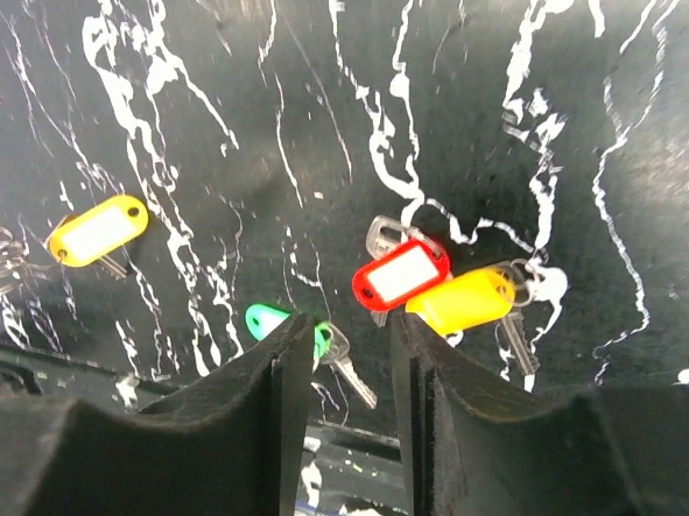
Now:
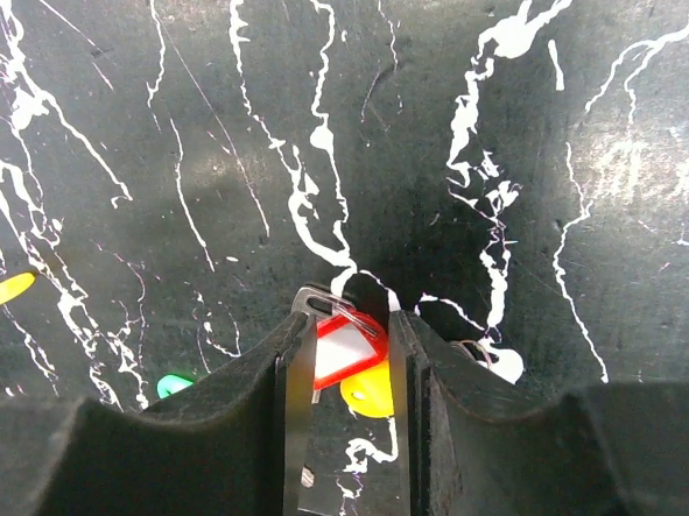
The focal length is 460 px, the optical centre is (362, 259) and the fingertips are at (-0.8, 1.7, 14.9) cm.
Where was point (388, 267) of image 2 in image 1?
[451, 196]
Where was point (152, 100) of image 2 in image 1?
[262, 62]
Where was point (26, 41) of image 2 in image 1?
[166, 21]
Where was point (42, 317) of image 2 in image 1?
[153, 256]
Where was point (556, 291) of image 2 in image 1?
[596, 212]
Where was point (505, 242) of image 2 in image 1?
[551, 170]
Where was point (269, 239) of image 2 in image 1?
[351, 176]
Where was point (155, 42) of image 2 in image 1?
[269, 14]
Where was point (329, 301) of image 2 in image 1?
[398, 230]
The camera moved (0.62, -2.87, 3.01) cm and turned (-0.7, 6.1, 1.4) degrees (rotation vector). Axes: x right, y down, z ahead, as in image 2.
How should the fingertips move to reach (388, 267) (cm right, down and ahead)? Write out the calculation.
In image 1: (451, 196)
Lens distortion: small
Corrected for the turn = (451, 196) rotated by (0.7, -6.1, -1.4) degrees = (400, 190)
Shift in y = 190 − 267 = -77 px
Pixels from centre = 190 − 259 = -69 px
Depth = (focal length × move down − pixels from centre × move ahead) ÷ shift = (460 × (-2.87) − (-69) × 3.01) ÷ (-77) = (-1320.2 − (-207.69)) ÷ (-77) = -1112.51 ÷ (-77) = 14.4 cm
Right of the camera = (x − centre x) × depth ÷ focal length = (388 − 362) × 14.4 ÷ 460 = 0.8 cm
Down from the camera = (y − centre y) × depth ÷ focal length = (267 − 259) × 14.4 ÷ 460 = 0.3 cm
Offset = (right, down, depth) − fingertips = (0.8, 0.3, 14.4) − (-0.8, 1.7, 14.9) = (1.6, -1.4, -0.5) cm
Would the fingertips close on that exact spot? maybe
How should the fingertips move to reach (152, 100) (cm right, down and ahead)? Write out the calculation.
In image 1: (262, 62)
Lens distortion: small
Corrected for the turn = (262, 62) rotated by (0.7, -6.1, -1.4) degrees = (203, 52)
Shift in x = 203 − 152 = 51 px
Pixels from centre = 203 − 362 = -159 px
Depth = (focal length × move right − pixels from centre × move ahead) ÷ shift = (460 × 0.62 − (-159) × 3.01) ÷ 51 = (285.2 − (-478.59)) ÷ 51 = 763.79 ÷ 51 = 15.0 cm
Right of the camera = (x − centre x) × depth ÷ focal length = (152 − 362) × 15.0 ÷ 460 = -6.8 cm
Down from the camera = (y − centre y) × depth ÷ focal length = (100 − 259) × 15.0 ÷ 460 = -5.2 cm
Offset = (right, down, depth) − fingertips = (-6.8, -5.2, 15.0) − (-0.8, 1.7, 14.9) = (-6.0, -6.9, 0.1) cm
Would the fingertips close on that exact spot? no
